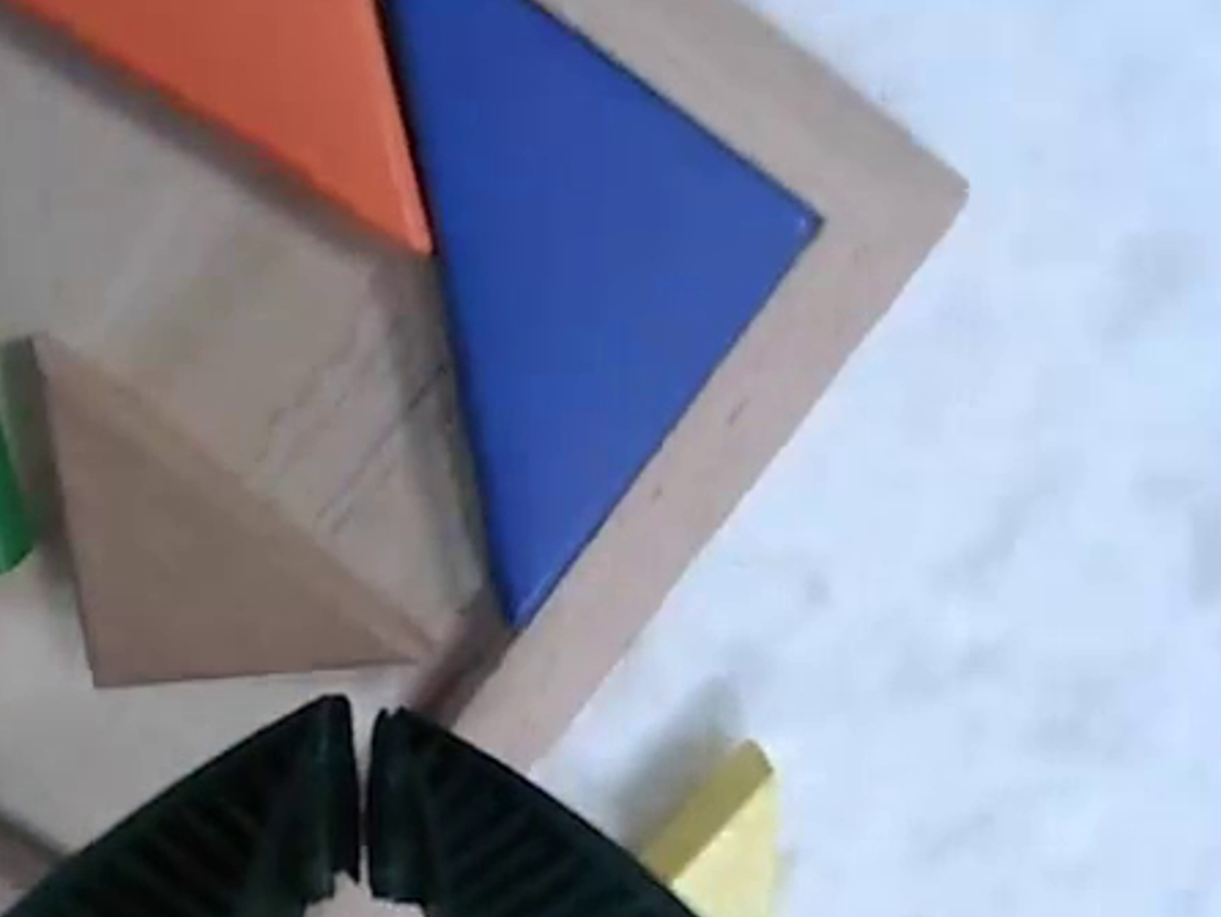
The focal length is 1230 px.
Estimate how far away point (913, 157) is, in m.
0.115
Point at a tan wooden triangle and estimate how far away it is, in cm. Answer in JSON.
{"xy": [198, 543], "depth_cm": 12.4}
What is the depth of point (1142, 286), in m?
0.123
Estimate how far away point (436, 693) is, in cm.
13.3
